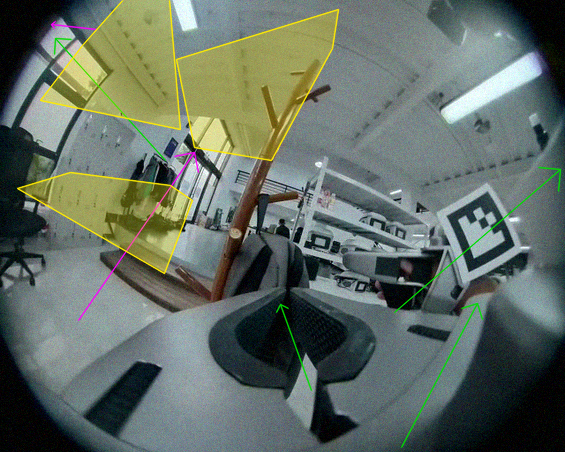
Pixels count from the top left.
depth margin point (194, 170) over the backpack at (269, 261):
3.85 m.
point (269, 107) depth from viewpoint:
0.22 m.
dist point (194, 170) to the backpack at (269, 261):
5.36 m.
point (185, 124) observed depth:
2.41 m.
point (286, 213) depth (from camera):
7.66 m.
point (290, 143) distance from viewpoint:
5.25 m.
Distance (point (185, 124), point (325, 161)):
3.62 m.
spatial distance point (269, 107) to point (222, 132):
6.21 m.
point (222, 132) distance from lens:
4.59 m.
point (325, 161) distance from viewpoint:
1.26 m.
